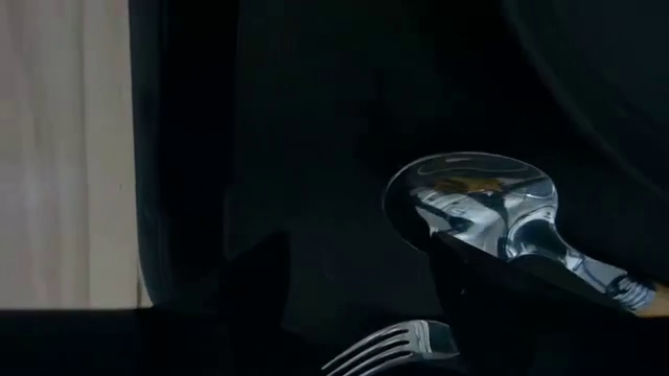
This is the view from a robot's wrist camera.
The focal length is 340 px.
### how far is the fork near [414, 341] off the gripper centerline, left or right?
Maybe 2.2 centimeters to the right.

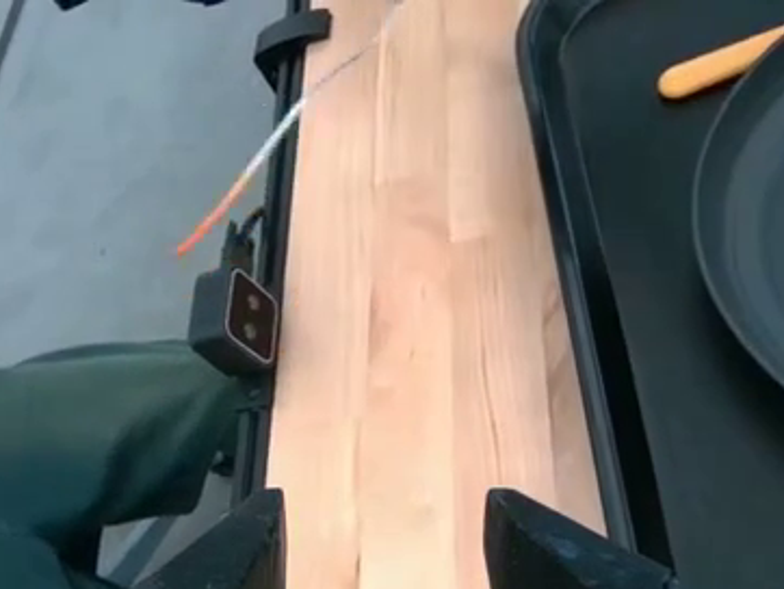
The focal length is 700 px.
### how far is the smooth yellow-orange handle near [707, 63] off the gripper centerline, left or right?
Maybe 18.1 centimeters to the right.

